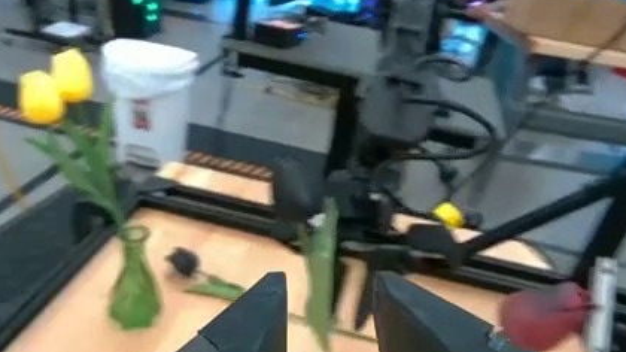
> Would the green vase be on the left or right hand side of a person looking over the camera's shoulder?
left
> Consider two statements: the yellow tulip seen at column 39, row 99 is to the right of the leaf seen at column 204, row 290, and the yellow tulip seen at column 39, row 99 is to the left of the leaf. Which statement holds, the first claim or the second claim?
the second claim
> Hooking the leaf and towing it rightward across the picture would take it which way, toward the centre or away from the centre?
toward the centre
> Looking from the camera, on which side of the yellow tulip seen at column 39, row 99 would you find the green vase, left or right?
right
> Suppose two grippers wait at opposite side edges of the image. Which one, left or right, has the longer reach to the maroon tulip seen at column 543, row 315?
left
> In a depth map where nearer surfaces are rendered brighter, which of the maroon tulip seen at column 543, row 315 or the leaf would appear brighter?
the maroon tulip
